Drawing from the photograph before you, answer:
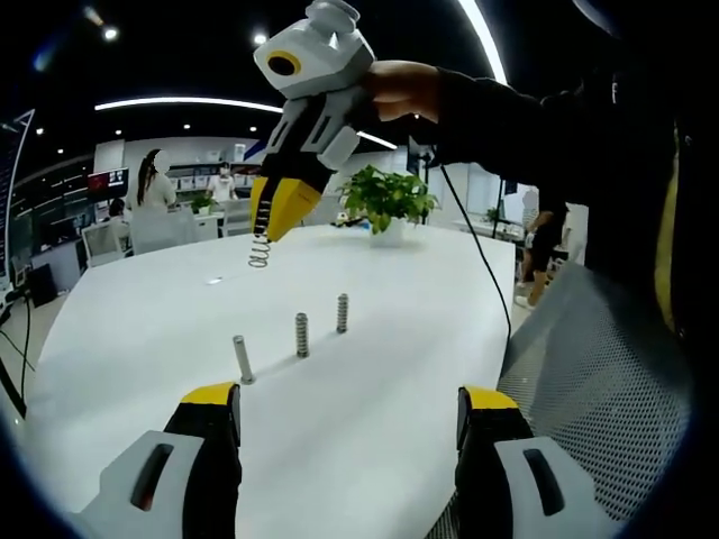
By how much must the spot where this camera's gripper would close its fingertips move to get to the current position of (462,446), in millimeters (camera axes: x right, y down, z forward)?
(42, 12, -41)

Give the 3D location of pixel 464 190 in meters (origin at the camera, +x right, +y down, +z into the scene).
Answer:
(2.573, -2.083, 4.922)

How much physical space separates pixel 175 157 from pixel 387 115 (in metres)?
5.813

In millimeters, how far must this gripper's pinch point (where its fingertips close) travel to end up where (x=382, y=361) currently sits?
181

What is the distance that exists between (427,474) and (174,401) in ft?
0.835

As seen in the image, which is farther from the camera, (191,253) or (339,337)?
(191,253)

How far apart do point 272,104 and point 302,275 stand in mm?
4045

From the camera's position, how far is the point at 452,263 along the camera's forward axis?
81.1 cm

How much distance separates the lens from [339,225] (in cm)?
152.0

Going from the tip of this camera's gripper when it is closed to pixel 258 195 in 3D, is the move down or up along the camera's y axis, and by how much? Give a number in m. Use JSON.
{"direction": "up", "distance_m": 0.123}

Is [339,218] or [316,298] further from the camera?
[339,218]

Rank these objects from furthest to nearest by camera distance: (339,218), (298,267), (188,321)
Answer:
1. (339,218)
2. (298,267)
3. (188,321)

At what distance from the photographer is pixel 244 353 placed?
0.709 ft

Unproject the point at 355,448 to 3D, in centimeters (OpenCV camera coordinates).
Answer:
(0.0, 14.5, 16.6)

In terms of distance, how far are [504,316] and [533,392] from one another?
0.871 ft

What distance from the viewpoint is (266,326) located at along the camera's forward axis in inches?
13.72

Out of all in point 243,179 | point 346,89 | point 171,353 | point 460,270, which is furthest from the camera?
point 243,179

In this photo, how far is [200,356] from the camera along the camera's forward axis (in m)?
0.252

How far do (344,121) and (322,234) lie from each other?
111.6 cm

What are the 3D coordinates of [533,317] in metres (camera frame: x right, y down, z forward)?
(0.284, 0.062, 0.300)

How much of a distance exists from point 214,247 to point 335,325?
2.495 ft

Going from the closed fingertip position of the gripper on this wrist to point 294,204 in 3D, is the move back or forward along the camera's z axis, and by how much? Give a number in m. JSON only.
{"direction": "forward", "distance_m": 0.040}

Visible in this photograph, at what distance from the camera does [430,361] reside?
0.952 ft

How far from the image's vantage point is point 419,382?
0.823 ft

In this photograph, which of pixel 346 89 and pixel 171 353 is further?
pixel 171 353

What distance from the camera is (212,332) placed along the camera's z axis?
30.9 cm

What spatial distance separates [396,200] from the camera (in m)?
0.868
